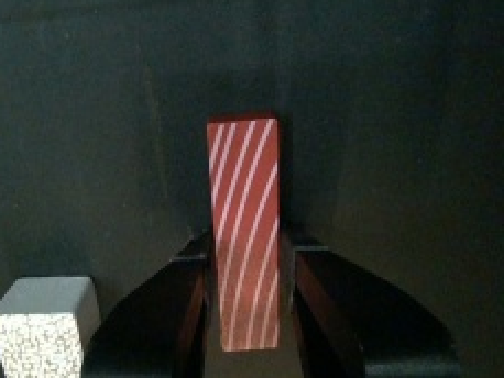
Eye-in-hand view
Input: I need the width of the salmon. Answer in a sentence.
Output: A grasp on the salmon requires a jaw opening of about 24 mm.
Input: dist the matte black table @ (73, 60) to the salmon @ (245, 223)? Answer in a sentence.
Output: Measured point to point, the matte black table and the salmon are 75 mm apart.
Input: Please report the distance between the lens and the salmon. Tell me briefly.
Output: The salmon is at a depth of 127 mm.
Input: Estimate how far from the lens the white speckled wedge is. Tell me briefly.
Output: The depth of the white speckled wedge is 136 mm.
